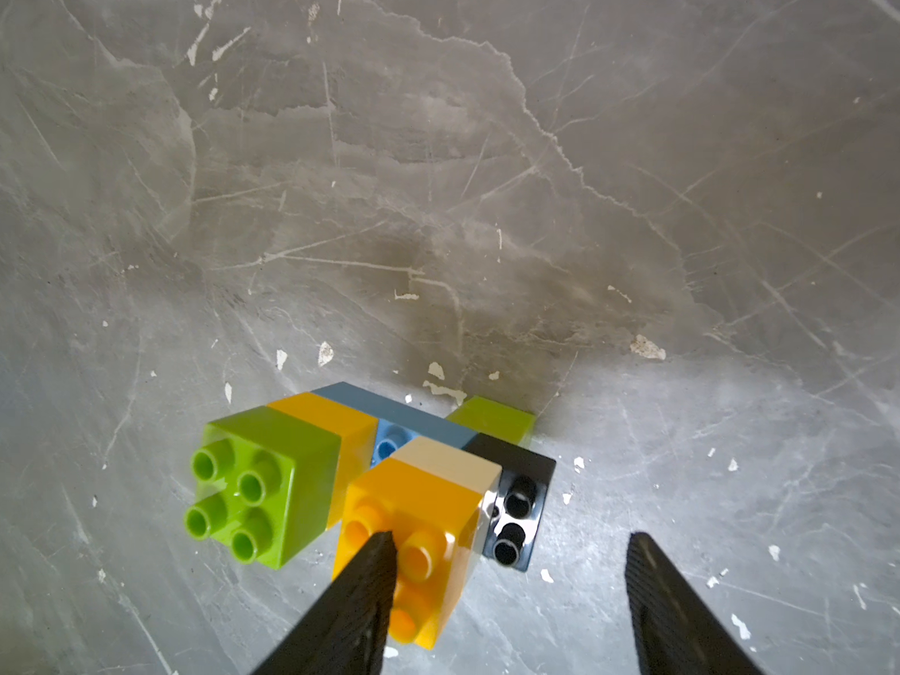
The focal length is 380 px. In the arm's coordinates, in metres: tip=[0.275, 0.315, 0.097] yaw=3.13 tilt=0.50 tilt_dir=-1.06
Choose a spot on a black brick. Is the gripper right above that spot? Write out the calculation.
Black brick: at (515, 482)
Going straight down, the gripper lands at: (534, 494)
Offset right in the image ≈ -0.006 m
Offset up in the image ≈ 0.003 m
Image right, in the arm's axes = (cos(yaw), sin(yaw)) = (cos(3.13), sin(3.13)) = (-1.000, 0.012)
Image up, in the arm's axes = (-sin(yaw), cos(yaw)) = (-0.012, -1.000)
Move = offset right × image right + offset up × image up = -0.006 × (-1.000, 0.012) + 0.003 × (-0.012, -1.000) = (0.006, -0.003) m
Goal = tip + move = (0.275, 0.315) + (0.006, -0.003) = (0.281, 0.312) m
Distance to move = √(0.006² + (-0.003)²) = 0.007 m
Lined up (within 0.02 m)? 0.007 < 0.02, so yes
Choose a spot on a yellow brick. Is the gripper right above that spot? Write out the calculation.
Yellow brick: at (419, 511)
Going straight down, the gripper lands at: (534, 494)
Offset right in the image ≈ -0.021 m
Offset up in the image ≈ 0.009 m (measured in the arm's xy plane; from this camera angle, the point appears below the landing spot)
Image right, in the arm's axes = (cos(yaw), sin(yaw)) = (cos(3.13), sin(3.13)) = (-1.000, 0.012)
Image up, in the arm's axes = (-sin(yaw), cos(yaw)) = (-0.012, -1.000)
Move = offset right × image right + offset up × image up = -0.021 × (-1.000, 0.012) + 0.009 × (-0.012, -1.000) = (0.021, -0.009) m
Goal = tip + move = (0.275, 0.315) + (0.021, -0.009) = (0.296, 0.306) m
Distance to move = √(0.021² + (-0.009)²) = 0.023 m
Lined up (within 0.02 m)? 0.023 ≥ 0.02, so no
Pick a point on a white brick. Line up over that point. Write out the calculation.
White brick: at (448, 464)
Going straight down, the gripper lands at: (534, 494)
Offset right in the image ≈ -0.022 m
Offset up in the image ≈ 0.013 m
Image right, in the arm's axes = (cos(yaw), sin(yaw)) = (cos(3.13), sin(3.13)) = (-1.000, 0.012)
Image up, in the arm's axes = (-sin(yaw), cos(yaw)) = (-0.012, -1.000)
Move = offset right × image right + offset up × image up = -0.022 × (-1.000, 0.012) + 0.013 × (-0.012, -1.000) = (0.022, -0.013) m
Goal = tip + move = (0.275, 0.315) + (0.022, -0.013) = (0.297, 0.302) m
Distance to move = √(0.022² + (-0.013)²) = 0.026 m
Already lined up (within 0.02 m)? 0.026 ≥ 0.02, so no
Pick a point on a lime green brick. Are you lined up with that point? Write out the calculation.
Lime green brick: at (264, 487)
Going straight down, the gripper lands at: (534, 494)
Offset right in the image ≈ -0.066 m
Offset up in the image ≈ 0.010 m
Image right, in the arm's axes = (cos(yaw), sin(yaw)) = (cos(3.13), sin(3.13)) = (-1.000, 0.012)
Image up, in the arm's axes = (-sin(yaw), cos(yaw)) = (-0.012, -1.000)
Move = offset right × image right + offset up × image up = -0.066 × (-1.000, 0.012) + 0.010 × (-0.012, -1.000) = (0.066, -0.011) m
Goal = tip + move = (0.275, 0.315) + (0.066, -0.011) = (0.341, 0.304) m
Distance to move = √(0.066² + (-0.011)²) = 0.067 m
Lined up (within 0.02 m)? 0.067 ≥ 0.02, so no
